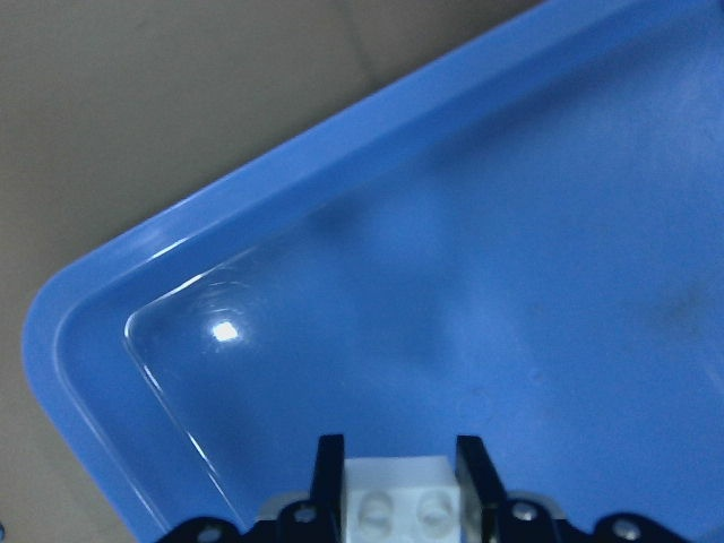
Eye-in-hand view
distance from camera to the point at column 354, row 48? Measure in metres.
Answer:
The point at column 354, row 48 sits about 0.207 metres away.
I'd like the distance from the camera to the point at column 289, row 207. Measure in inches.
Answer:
About 7.8 inches from the camera.
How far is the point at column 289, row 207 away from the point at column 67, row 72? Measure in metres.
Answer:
Straight line: 0.104 metres.
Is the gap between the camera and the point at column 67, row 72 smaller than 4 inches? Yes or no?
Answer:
no
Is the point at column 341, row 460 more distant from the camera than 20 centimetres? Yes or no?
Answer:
no
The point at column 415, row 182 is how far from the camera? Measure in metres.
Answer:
Close to 0.214 metres.
